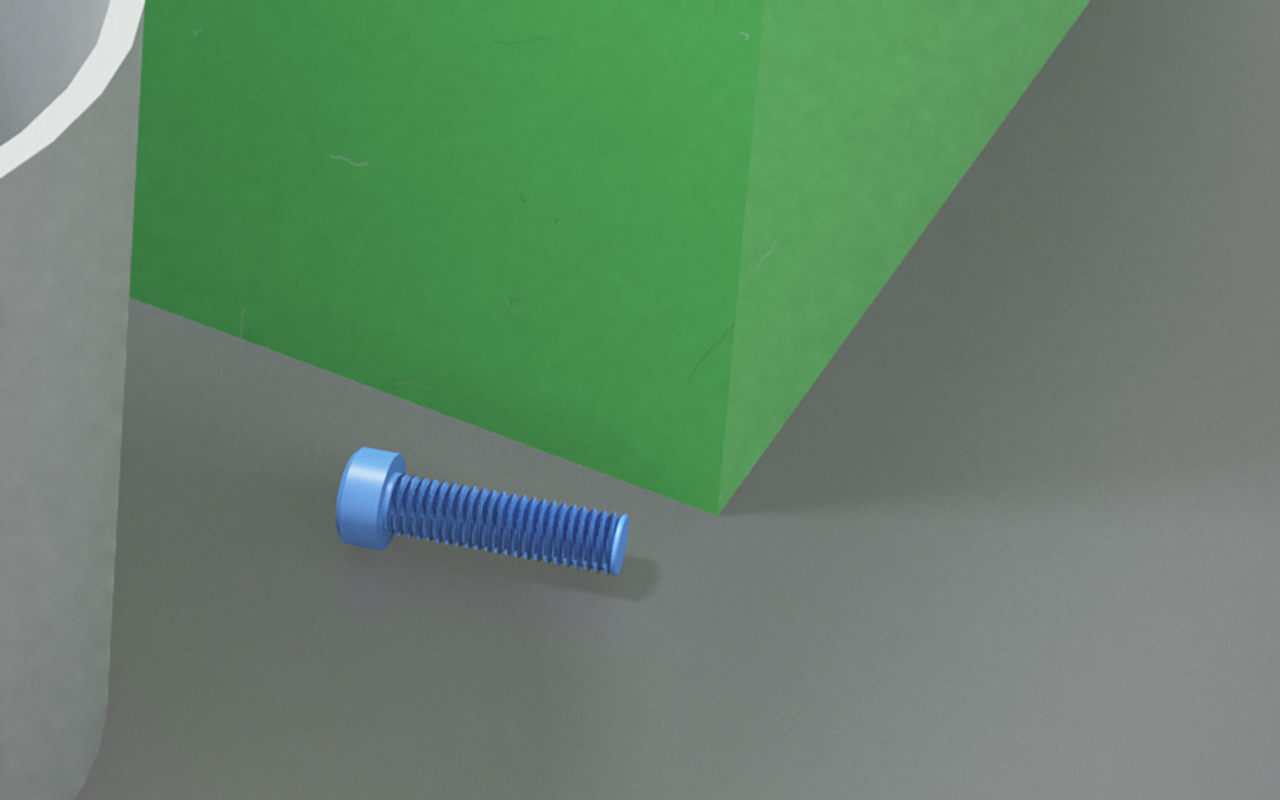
How far is the surface at x=976, y=518 from the bolt located at x=470, y=517? No need to be exact. 7 cm
How far is the surface at x=1082, y=621 located from the surface at x=394, y=96? No need to be exact. 11 cm
So how far away from us is the bolt located at x=470, y=517 in this picture? No need to be exact. 26 cm
distance from camera to the surface at x=394, y=96? No need to be exact. 26 cm
Please tell me the depth of the surface at x=976, y=518 as seen from the camera. No need to be exact. 28 cm
